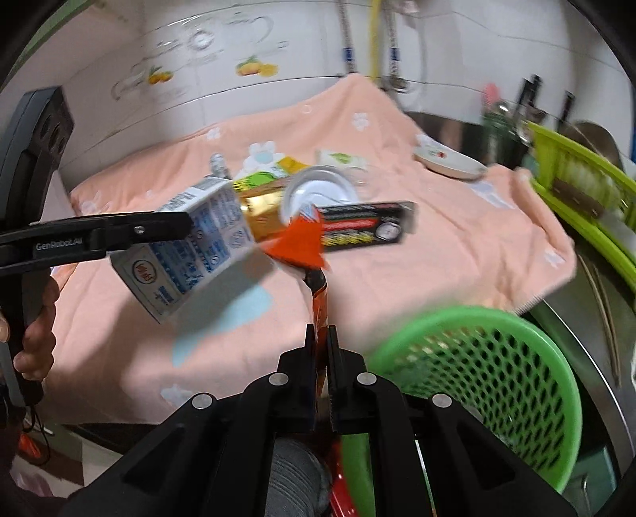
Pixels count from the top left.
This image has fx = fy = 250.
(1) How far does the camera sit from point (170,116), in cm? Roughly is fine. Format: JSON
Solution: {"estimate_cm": 43}
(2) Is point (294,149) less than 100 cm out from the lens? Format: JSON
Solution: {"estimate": true}
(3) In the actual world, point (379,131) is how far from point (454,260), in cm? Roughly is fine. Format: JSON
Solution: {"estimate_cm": 40}
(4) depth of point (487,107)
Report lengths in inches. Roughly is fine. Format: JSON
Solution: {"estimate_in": 17}
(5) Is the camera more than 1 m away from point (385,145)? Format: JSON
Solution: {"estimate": false}
